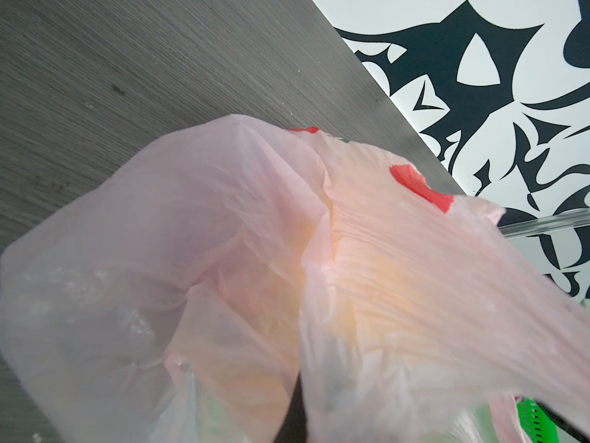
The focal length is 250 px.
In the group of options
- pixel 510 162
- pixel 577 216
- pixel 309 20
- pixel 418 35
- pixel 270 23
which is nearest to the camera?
pixel 270 23

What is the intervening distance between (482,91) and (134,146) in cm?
61.4

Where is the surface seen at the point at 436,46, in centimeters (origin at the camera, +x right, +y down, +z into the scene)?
(26.6, -30.9, 42.9)

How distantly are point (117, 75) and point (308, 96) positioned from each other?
212mm

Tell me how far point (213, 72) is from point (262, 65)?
0.232 feet

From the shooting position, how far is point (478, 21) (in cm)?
38.2

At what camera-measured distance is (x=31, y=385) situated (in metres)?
0.146

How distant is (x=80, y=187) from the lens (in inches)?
6.90

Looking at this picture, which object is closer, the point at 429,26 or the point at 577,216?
the point at 429,26

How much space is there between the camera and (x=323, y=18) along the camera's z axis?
40.3cm

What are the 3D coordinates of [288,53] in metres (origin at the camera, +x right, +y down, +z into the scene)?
(-0.007, -0.214, 0.331)

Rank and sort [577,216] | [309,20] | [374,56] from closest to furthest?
[309,20] < [374,56] < [577,216]

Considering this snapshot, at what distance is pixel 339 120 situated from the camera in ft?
1.205

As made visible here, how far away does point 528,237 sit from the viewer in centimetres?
74.8

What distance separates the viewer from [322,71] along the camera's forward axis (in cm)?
36.9

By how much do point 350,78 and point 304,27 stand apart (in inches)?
4.10

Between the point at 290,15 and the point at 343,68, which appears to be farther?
the point at 343,68

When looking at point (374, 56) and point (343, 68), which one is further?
point (374, 56)

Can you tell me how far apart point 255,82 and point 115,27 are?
12.4 cm

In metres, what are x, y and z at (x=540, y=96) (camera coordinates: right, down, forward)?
(0.504, -0.239, 0.447)

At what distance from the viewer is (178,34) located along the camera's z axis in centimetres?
24.1

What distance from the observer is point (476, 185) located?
0.675m

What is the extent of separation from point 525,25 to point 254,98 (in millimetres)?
478
